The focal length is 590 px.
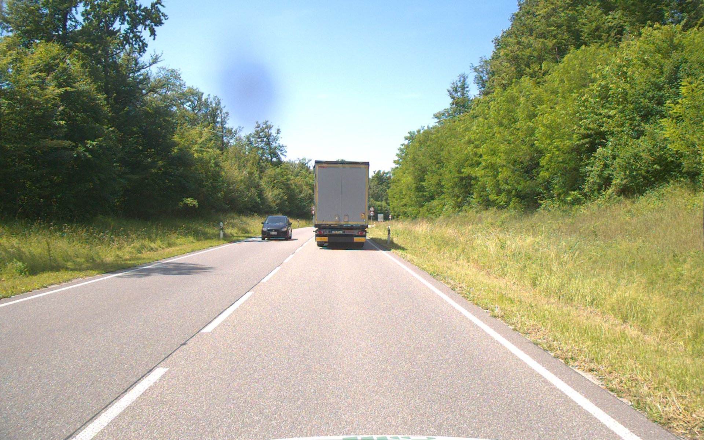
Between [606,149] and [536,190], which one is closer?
[606,149]

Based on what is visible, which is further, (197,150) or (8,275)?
(197,150)

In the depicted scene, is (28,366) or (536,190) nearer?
(28,366)

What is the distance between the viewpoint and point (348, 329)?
319 inches

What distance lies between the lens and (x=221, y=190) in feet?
176

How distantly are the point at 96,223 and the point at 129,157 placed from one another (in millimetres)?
8522

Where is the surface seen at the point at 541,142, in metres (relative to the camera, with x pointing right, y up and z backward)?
(7.72, 2.96, -24.97)

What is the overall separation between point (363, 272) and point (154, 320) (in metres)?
8.36

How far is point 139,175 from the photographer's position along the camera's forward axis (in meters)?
37.6

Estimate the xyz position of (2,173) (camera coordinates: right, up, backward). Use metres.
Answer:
(-13.78, 1.56, -22.98)

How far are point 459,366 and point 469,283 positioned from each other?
7.84 meters

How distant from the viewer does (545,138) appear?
24.7 meters

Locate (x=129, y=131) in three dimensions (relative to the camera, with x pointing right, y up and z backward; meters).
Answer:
(-14.66, 5.19, -38.10)

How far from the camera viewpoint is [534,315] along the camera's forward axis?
909 centimetres

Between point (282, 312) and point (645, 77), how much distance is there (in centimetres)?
1690

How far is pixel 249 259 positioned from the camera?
2090cm

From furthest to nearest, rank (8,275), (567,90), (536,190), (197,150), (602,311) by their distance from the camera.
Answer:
1. (197,150)
2. (536,190)
3. (567,90)
4. (8,275)
5. (602,311)

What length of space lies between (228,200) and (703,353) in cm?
6045

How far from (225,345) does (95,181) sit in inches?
931

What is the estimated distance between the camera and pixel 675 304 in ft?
26.6

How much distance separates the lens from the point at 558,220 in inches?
875

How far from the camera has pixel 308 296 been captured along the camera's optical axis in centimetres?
1137

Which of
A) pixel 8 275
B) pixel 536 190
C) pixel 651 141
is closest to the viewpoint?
pixel 8 275
